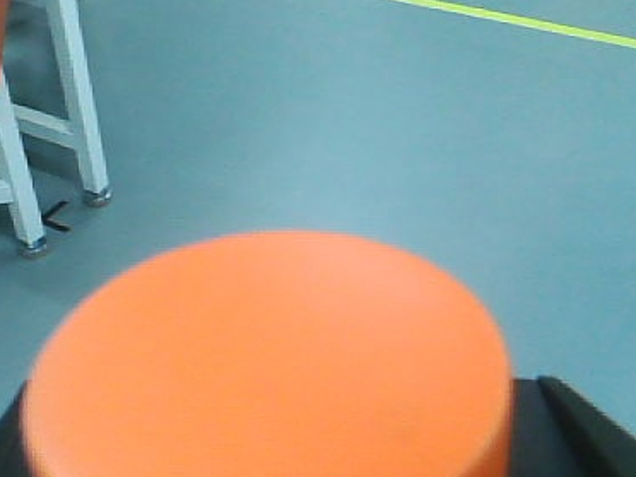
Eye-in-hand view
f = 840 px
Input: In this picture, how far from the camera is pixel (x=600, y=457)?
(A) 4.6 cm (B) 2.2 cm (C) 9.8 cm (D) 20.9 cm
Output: (C)
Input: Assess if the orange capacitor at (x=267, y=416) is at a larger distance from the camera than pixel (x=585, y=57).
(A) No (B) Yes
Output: (A)
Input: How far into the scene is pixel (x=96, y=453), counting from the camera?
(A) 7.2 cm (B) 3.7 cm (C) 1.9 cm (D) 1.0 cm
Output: (A)
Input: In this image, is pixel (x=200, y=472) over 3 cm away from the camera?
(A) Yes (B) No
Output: (A)
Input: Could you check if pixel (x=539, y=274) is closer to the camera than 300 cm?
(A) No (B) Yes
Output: (B)
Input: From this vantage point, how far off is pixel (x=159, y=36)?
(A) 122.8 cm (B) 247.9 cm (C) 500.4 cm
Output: (B)
